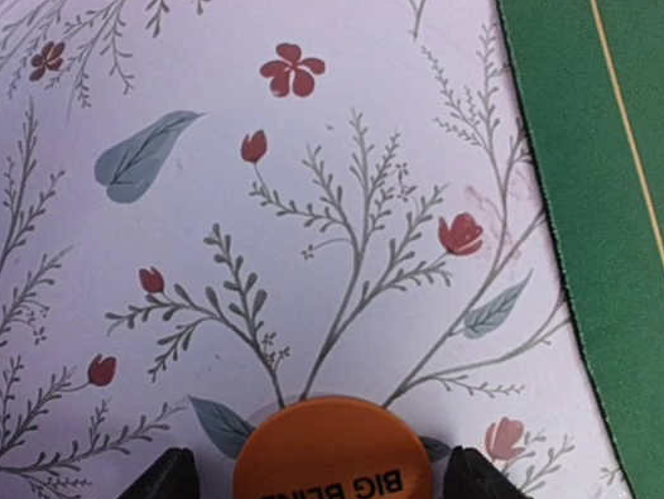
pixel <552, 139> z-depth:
4 inches
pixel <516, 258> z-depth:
4 inches
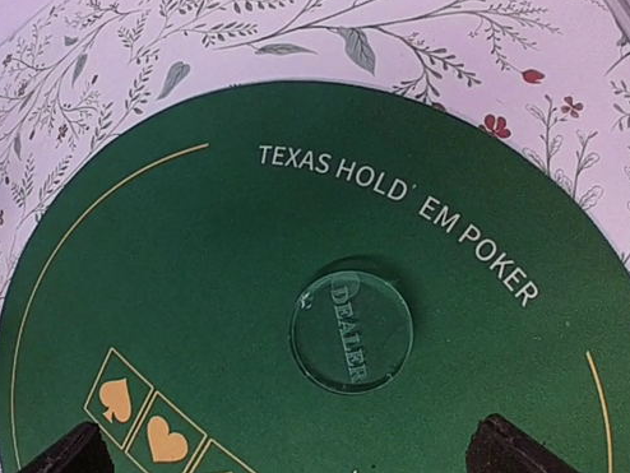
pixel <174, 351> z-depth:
9 inches
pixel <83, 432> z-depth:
3 inches
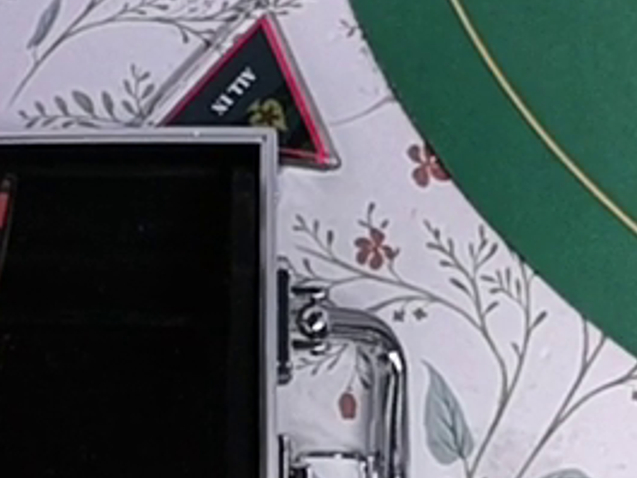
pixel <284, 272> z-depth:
9 inches
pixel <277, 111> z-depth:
11 inches
